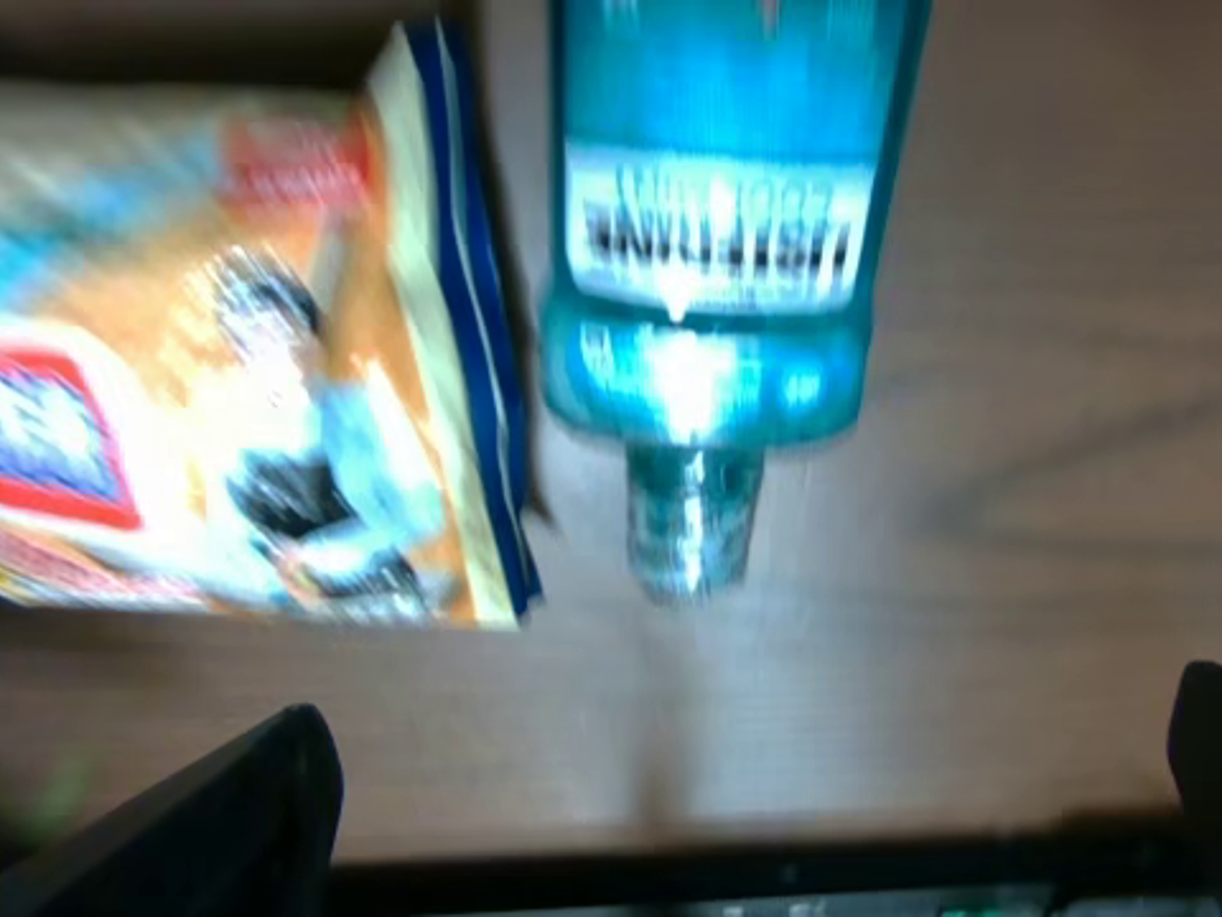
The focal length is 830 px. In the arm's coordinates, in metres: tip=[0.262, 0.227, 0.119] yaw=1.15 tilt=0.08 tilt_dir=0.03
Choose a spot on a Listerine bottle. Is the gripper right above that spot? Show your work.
Listerine bottle: at (731, 100)
Going straight down, the gripper lands at: (716, 433)
Offset right in the picture: about 0.004 m
Offset up in the picture: about 0.063 m
Picture right, in the arm's axes = (cos(yaw), sin(yaw)) = (cos(1.15), sin(1.15)) = (0.408, 0.913)
Picture up, in the arm's axes = (-sin(yaw), cos(yaw)) = (-0.913, 0.408)
Move = offset right * picture right + offset up * picture up = 0.004 * (0.408, 0.913) + 0.063 * (-0.913, 0.408) = (-0.056, 0.029) m
Goal = tip + move = (0.262, 0.227) + (-0.056, 0.029) = (0.206, 0.256) m
Distance to move = sqrt((-0.056)^2 + 0.029^2) = 0.063 m
Lined up (within 0.02 m)? 0.063 >= 0.02, so no
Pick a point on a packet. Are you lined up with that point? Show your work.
Packet: at (222, 429)
Going straight down, the gripper lands at: (716, 433)
Offset right in the picture: about -0.094 m
Offset up in the picture: about 0.006 m
Picture right, in the arm's axes = (cos(yaw), sin(yaw)) = (cos(1.15), sin(1.15)) = (0.408, 0.913)
Picture up, in the arm's axes = (-sin(yaw), cos(yaw)) = (-0.913, 0.408)
Move = offset right * picture right + offset up * picture up = -0.094 * (0.408, 0.913) + 0.006 * (-0.913, 0.408) = (-0.044, -0.083) m
Goal = tip + move = (0.262, 0.227) + (-0.044, -0.083) = (0.218, 0.144) m
Distance to move = sqrt((-0.044)^2 + (-0.083)^2) = 0.094 m
Lined up (within 0.02 m)? 0.094 >= 0.02, so no
